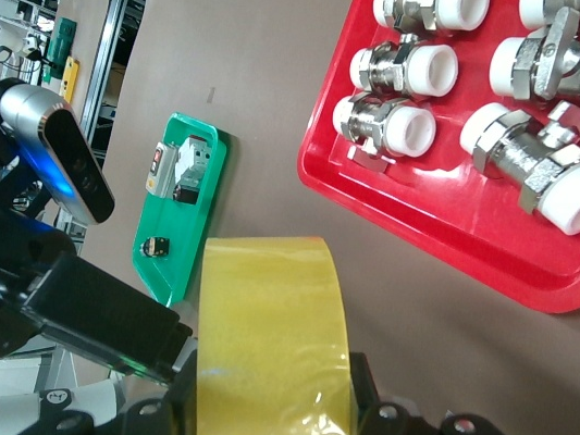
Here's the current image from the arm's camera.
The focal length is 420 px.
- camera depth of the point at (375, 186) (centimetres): 42.0
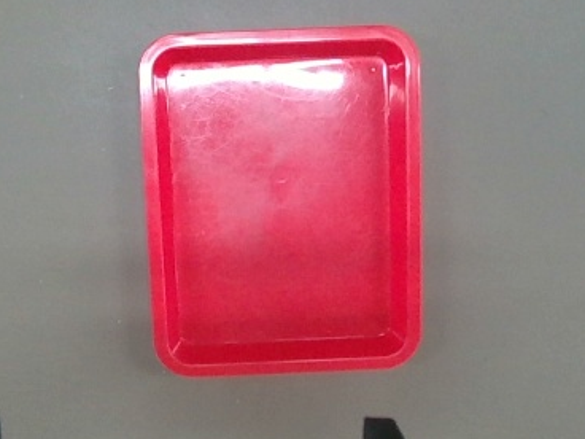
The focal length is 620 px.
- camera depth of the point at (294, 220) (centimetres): 62.5
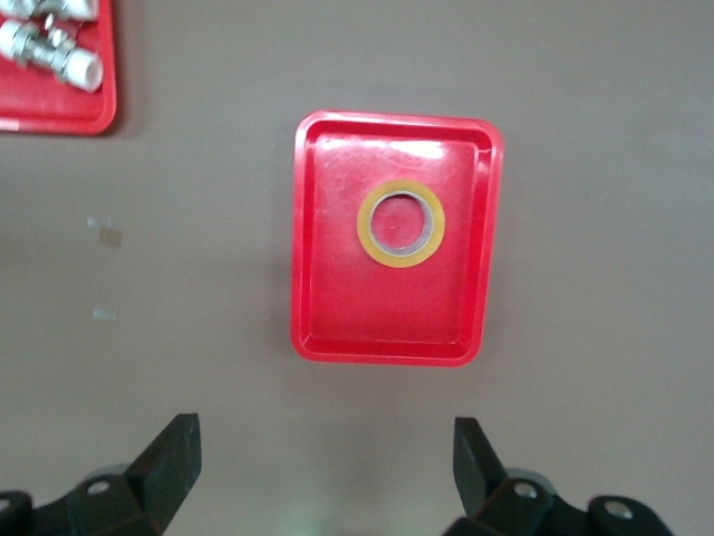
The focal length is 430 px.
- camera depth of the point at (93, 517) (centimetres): 9.6
